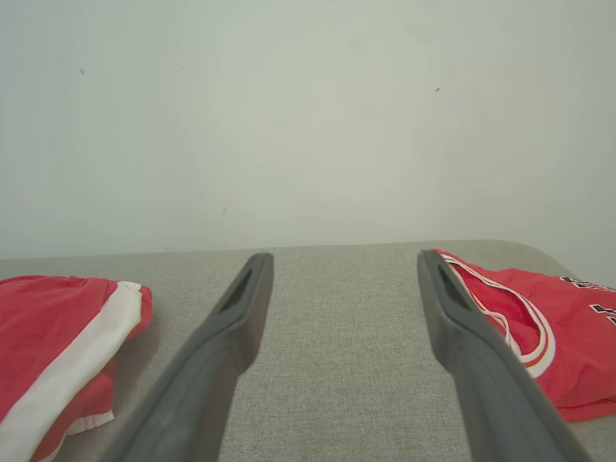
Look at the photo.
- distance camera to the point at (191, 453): 6 centimetres
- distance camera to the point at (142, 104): 63 centimetres
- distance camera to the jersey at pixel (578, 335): 25 centimetres
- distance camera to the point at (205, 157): 66 centimetres
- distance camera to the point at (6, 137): 67 centimetres
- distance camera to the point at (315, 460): 22 centimetres
